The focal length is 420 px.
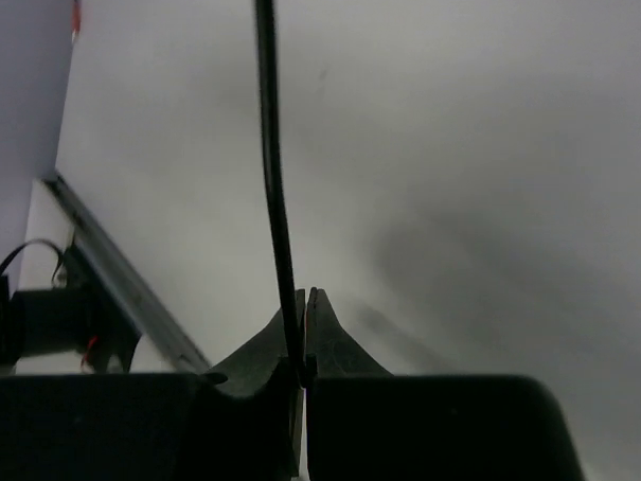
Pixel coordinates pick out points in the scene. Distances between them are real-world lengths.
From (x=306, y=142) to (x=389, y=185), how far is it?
59 millimetres

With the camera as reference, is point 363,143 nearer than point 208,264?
Yes

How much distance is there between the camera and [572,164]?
0.133 m

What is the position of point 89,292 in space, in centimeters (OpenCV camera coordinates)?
(-21.7, 4.9, 39.2)

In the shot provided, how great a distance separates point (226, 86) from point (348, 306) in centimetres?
17.0

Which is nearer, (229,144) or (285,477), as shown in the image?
(285,477)

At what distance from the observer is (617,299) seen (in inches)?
4.88

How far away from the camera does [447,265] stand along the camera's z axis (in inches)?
6.42

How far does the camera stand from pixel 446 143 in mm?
165

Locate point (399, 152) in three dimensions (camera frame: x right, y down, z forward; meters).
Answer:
(0.034, -0.038, 0.180)

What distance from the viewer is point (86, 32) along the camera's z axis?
480 millimetres

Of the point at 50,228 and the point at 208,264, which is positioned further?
the point at 50,228

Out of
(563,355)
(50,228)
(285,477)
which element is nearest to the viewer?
(285,477)

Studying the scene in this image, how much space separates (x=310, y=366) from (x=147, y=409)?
0.172 ft

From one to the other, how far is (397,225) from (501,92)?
0.064m

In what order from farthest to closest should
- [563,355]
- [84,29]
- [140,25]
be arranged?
1. [84,29]
2. [140,25]
3. [563,355]

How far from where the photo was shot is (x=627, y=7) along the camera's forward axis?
0.124m

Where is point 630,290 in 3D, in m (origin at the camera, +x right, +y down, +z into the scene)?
(0.092, 0.015, 0.122)

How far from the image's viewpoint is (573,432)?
0.131m

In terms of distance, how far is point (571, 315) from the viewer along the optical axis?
132mm

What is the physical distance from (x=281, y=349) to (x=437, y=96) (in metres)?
0.124

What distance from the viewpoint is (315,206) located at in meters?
0.215
